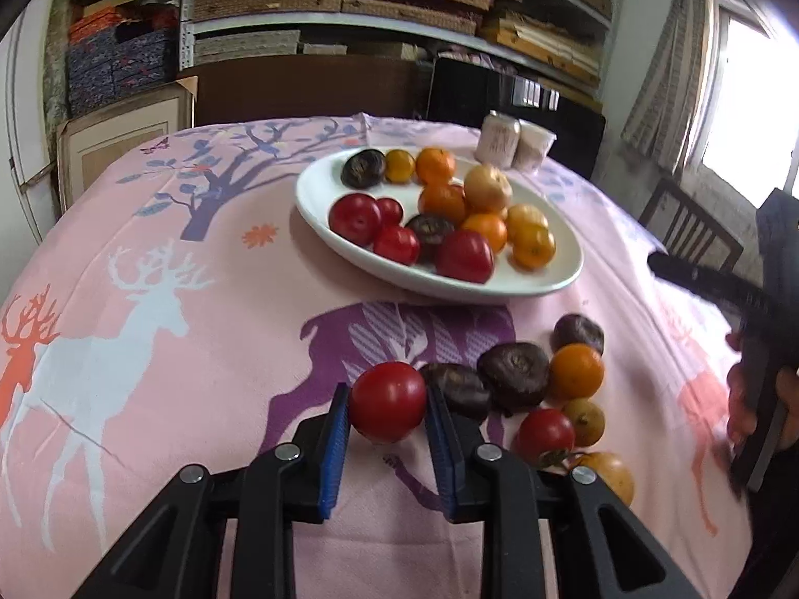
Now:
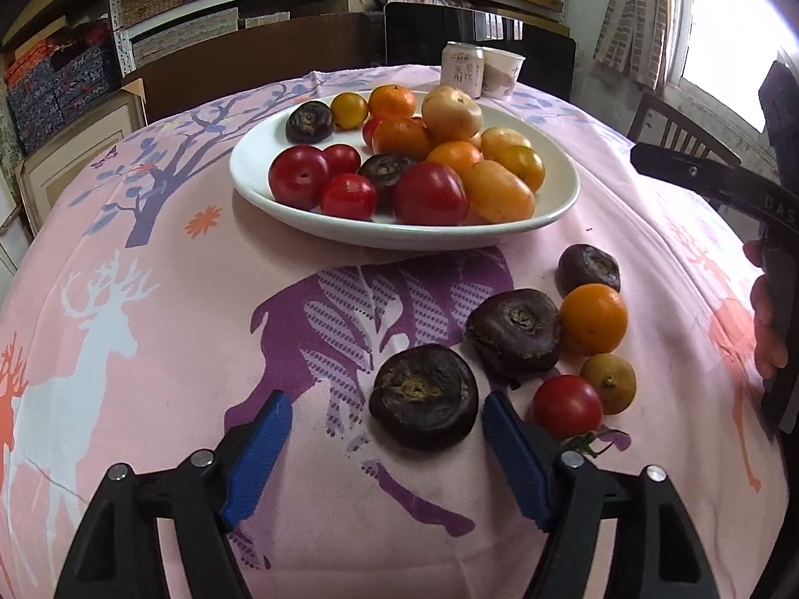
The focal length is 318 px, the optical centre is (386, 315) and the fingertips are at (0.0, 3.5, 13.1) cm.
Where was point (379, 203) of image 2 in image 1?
[421, 255]
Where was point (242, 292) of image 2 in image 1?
[293, 305]
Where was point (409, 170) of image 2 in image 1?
[451, 234]
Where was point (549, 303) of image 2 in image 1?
[542, 355]
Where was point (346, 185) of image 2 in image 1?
[398, 236]
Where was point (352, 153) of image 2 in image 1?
[397, 207]
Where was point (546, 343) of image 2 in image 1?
[537, 383]
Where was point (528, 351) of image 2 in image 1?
[522, 387]
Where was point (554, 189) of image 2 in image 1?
[561, 264]
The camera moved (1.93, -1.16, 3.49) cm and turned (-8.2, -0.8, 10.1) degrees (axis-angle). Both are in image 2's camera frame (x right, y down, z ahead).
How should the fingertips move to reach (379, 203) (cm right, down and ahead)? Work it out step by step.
Match in image 1: (421, 255)
Lens distortion: small
With the camera's turn undone = (421, 255) rotated by (8.2, 0.8, -10.1) degrees = (411, 200)
Disparity in x = 411 - 379 = 32 px
Pixels from centre = 411 - 386 = 25 px
Depth = (focal length × move right - pixels from centre × move ahead) / disparity = (318 × 1.93 - 25 × 3.49) / 32 = (613.74 - 87.25) / 32 = 526.49 / 32 = 16.5 cm
Right of the camera ≈ -0.4 cm
Down from the camera ≈ -6.1 cm
From the fingertips = (right, down, depth) - fingertips = (-0.4, -6.1, 16.5) - (0.0, 3.5, 13.1) = (-0.4, -9.6, 3.4) cm
Would closing now pinch that exact spot? no
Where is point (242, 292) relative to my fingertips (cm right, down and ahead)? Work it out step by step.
Match in image 1: (293, 305)
Lens distortion: too large to triangulate
Estimated depth ≈ 15.5 cm
Right of the camera ≈ -7.6 cm
Down from the camera ≈ -1.2 cm
From the fingertips = (right, down, depth) - fingertips = (-7.6, -1.2, 15.5) - (0.0, 3.5, 13.1) = (-7.6, -4.7, 2.4) cm
Would closing now pinch that exact spot? no
